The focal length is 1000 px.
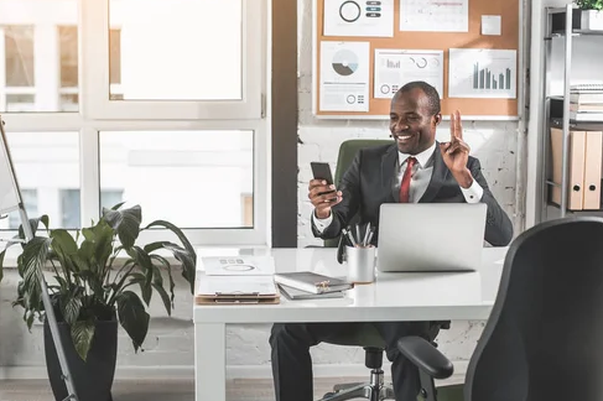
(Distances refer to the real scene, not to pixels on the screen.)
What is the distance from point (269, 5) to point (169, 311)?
54.9 inches

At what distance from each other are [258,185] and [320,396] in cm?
98

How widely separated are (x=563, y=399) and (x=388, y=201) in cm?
153

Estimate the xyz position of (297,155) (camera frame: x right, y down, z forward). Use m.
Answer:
(-0.02, -0.19, 4.21)

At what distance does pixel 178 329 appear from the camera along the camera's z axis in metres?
4.30

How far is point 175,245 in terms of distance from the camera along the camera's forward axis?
384 cm

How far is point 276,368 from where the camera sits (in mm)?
3259

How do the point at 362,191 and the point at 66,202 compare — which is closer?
the point at 362,191

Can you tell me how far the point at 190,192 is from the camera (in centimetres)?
445

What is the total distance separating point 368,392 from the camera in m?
3.54

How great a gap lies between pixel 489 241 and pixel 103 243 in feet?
4.59

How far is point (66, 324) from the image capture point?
3.75m

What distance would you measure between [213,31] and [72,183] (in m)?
0.92

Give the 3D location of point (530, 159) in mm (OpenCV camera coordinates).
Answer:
(978, -177, 4261)

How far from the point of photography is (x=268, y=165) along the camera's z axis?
438cm

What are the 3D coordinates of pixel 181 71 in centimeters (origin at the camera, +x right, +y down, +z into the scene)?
(-53, -57, 440)

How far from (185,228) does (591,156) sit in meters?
1.76

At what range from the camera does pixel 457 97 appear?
4221 mm

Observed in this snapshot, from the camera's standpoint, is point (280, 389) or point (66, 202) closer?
point (280, 389)

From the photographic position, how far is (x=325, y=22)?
163 inches

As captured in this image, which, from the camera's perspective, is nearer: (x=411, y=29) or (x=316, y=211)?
(x=316, y=211)
